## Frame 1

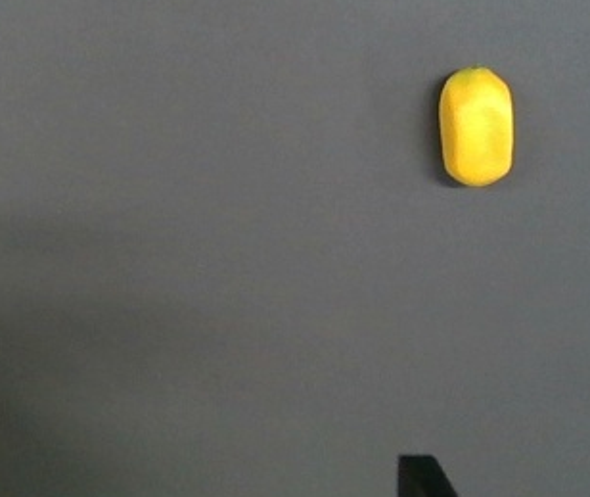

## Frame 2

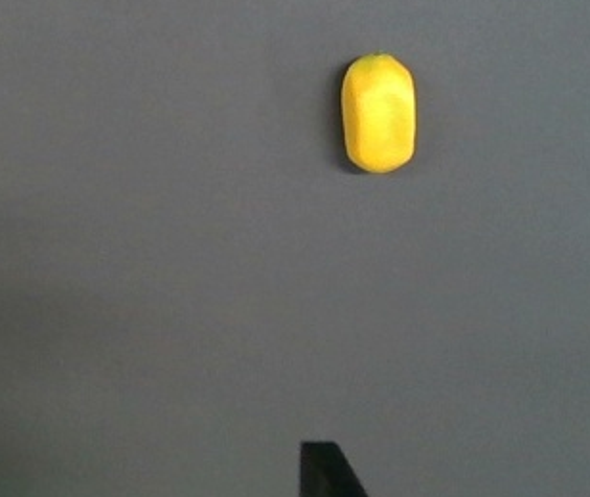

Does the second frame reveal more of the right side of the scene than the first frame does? Yes
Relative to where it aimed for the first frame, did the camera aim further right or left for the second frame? Right
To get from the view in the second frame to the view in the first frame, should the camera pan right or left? Left
